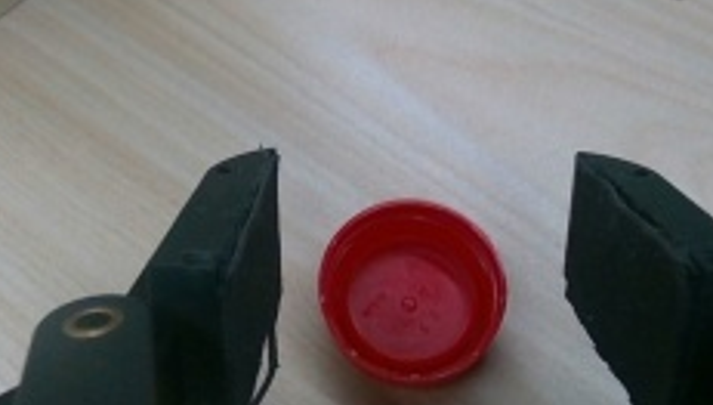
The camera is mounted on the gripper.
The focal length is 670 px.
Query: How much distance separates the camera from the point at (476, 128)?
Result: Close to 146 millimetres.
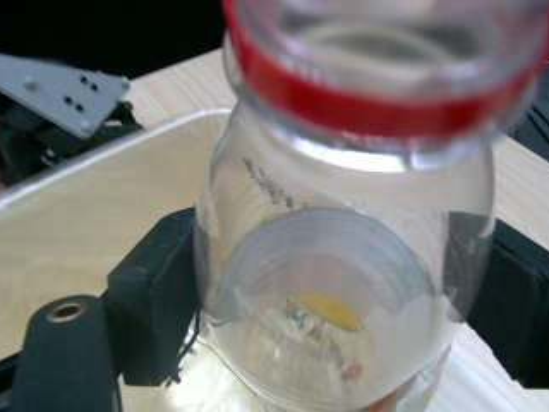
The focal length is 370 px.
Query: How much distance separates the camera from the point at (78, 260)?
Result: Close to 201 millimetres.
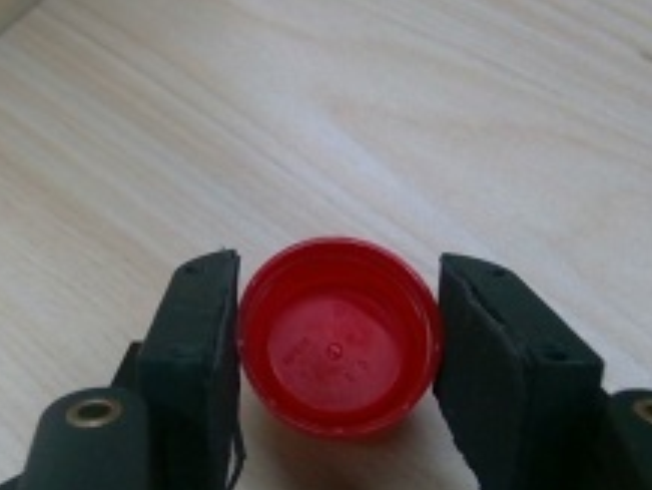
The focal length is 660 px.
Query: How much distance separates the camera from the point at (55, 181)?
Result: Close to 140 millimetres.
